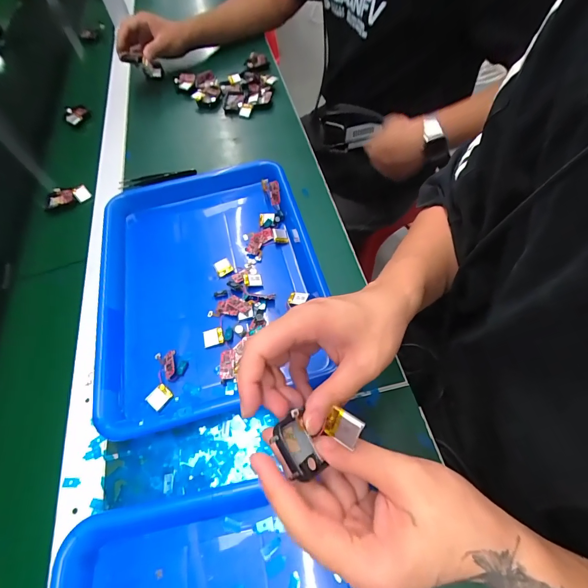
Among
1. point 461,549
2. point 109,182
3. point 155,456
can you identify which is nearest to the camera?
point 461,549

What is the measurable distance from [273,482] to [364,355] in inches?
3.80

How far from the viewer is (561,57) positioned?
21.2 centimetres

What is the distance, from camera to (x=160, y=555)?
273mm

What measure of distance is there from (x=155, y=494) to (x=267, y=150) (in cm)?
48.4

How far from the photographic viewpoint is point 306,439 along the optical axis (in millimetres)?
220

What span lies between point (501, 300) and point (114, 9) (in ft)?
4.007

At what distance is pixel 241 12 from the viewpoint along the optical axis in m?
0.650

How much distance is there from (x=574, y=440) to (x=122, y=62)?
2.691 ft

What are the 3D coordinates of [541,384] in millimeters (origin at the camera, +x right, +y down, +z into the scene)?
(185, 68, 254)

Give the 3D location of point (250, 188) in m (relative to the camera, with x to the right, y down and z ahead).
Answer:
(-0.063, -0.153, 0.491)

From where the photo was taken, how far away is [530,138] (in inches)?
9.70

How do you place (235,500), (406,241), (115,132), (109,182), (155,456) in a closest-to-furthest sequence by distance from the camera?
(235,500), (155,456), (406,241), (115,132), (109,182)

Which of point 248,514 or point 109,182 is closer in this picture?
point 248,514

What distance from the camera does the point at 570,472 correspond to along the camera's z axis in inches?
9.45

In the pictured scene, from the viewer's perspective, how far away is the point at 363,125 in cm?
62.9

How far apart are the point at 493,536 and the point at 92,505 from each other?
1.031 feet

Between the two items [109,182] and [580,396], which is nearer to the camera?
[580,396]

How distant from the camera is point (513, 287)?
280 mm

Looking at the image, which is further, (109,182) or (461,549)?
(109,182)

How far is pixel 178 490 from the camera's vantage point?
0.990 feet

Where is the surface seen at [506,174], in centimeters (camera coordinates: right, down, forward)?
(17.4, -9.8, 27.8)

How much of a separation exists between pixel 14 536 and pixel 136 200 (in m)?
0.447
